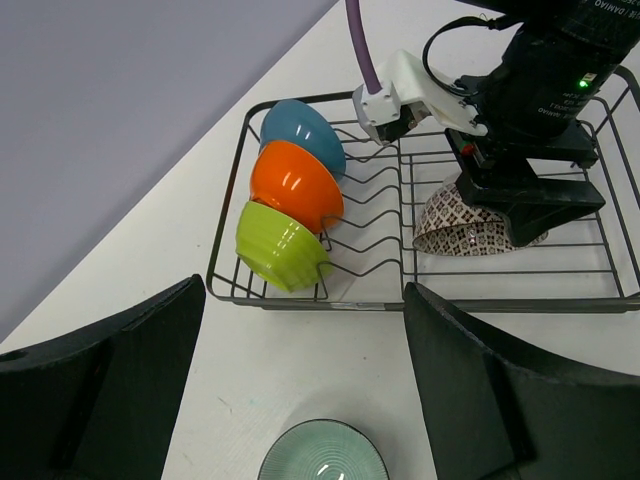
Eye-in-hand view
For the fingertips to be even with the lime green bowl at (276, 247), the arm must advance 15 cm.
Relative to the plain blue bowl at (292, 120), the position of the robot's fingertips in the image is lower.
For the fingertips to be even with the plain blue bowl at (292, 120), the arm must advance 29 cm.
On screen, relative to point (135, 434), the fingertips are higher.
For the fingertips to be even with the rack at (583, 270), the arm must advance 16 cm.
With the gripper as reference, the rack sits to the right.
